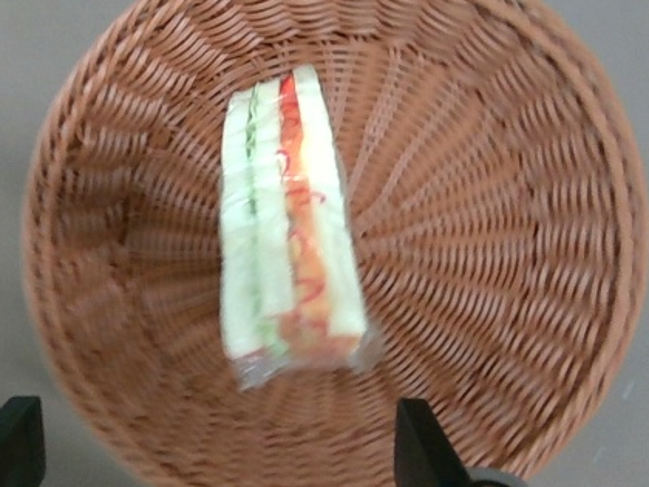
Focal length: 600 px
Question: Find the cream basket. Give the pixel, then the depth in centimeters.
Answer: I don't see any cream basket in this image.

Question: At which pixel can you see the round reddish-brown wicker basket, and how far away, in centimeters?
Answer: column 496, row 115, 32 cm

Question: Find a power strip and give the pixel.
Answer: I can't tell, because I don't see any power strip.

